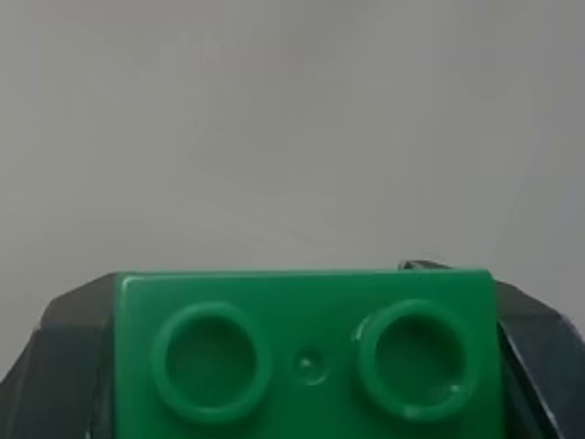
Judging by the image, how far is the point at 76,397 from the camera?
0.07 meters

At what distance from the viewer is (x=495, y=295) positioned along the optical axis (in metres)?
0.08

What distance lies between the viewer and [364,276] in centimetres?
7.5

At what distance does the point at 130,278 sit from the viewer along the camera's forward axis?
0.07 metres

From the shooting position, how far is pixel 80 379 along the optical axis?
0.225 feet

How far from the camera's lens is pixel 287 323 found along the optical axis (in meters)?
0.07

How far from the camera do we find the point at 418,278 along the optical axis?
75mm

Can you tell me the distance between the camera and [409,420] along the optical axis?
7.1cm

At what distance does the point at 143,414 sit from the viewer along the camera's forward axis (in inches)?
2.77
